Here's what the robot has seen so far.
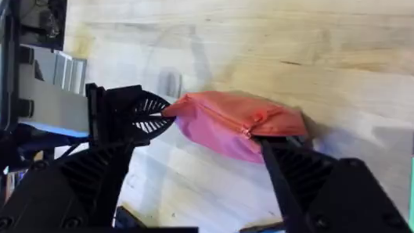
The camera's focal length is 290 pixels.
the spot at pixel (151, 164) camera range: 60.2 cm
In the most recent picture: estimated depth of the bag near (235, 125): 34.6 cm
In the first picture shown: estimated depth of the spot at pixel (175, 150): 54.9 cm
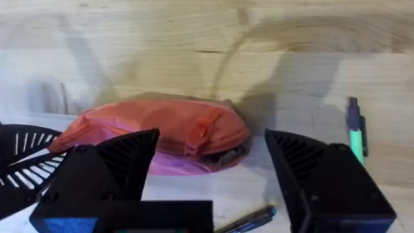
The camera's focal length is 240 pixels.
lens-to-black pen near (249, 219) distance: 29.6 cm
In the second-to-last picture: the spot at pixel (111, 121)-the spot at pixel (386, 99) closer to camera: the spot at pixel (386, 99)
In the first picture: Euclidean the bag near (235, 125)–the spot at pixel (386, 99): 16.4 cm
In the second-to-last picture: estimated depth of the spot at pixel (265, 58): 41.6 cm
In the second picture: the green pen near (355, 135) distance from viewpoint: 24.4 cm
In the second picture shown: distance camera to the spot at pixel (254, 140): 28.2 cm
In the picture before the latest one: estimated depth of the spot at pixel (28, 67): 33.0 cm
